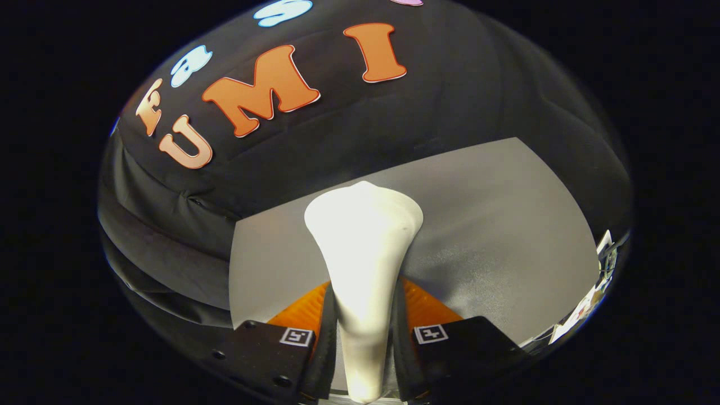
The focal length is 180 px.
Find the difference in distance from the camera, the surface at (264, 184) versus the surface at (455, 288). Roughly is fine.
71cm.
Which is closer: the surface at (306, 108), the surface at (320, 277)?
The surface at (320, 277).
Range to the surface at (215, 153)? Roughly is fine.
58cm.
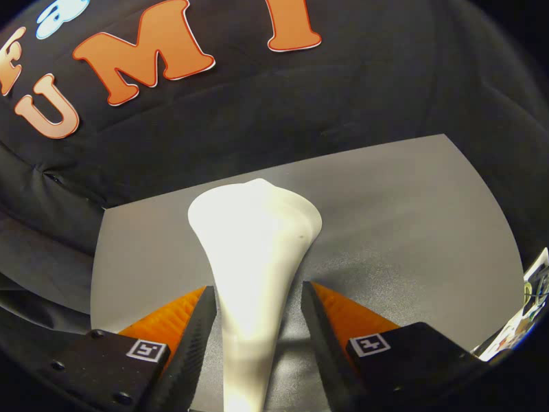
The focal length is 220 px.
Find the difference in distance from the camera, the surface at (218, 156) versus the surface at (203, 296). Roughly is fine.
75cm.
Which is closer: the surface at (279, 350), the surface at (372, 71)?
The surface at (279, 350).
Range to the surface at (301, 337)? Roughly is fine.
14cm.
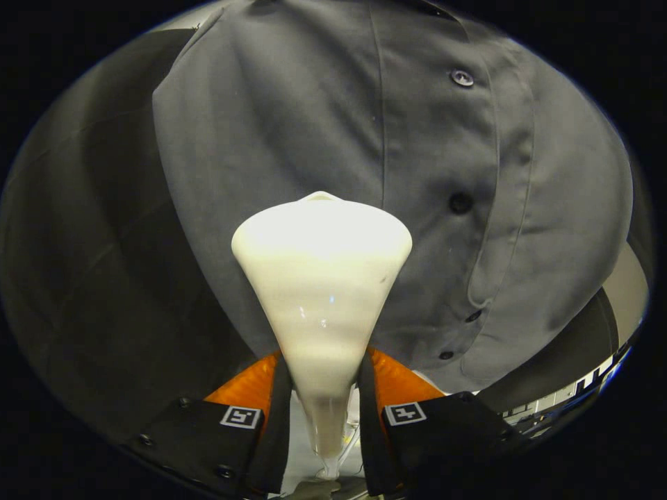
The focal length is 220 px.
Range to the surface at (242, 392)? Roughly is fine.
8cm.
